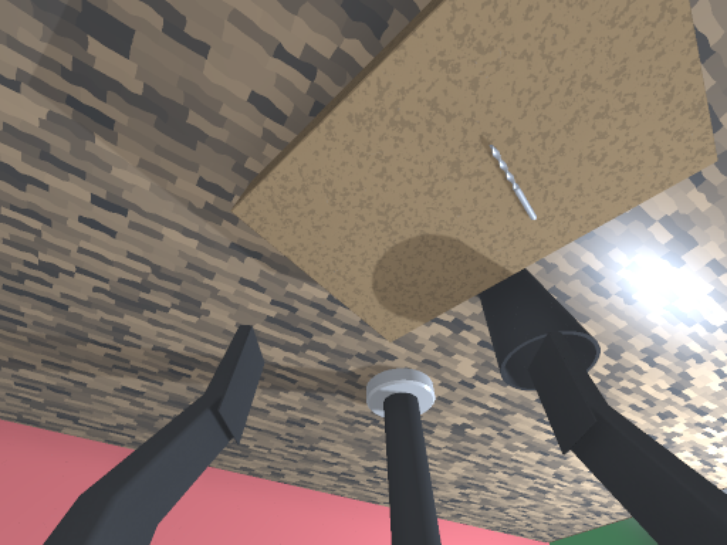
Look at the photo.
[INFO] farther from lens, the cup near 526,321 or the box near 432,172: cup
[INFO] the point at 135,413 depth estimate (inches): 18.3
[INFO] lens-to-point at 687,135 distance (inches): 7.5
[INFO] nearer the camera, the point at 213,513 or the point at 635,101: point at 635,101
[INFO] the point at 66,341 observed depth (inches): 14.6
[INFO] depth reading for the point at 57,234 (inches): 11.3
